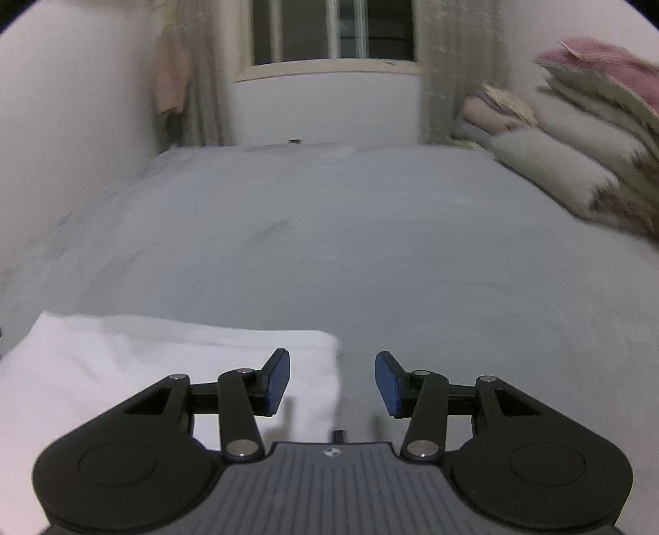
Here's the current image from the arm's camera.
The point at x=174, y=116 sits 183.1 centimeters from the camera.
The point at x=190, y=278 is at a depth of 35.2 centimeters.
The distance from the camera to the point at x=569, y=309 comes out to 27.1 centimeters.
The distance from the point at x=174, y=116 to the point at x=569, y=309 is 251.9 centimeters.
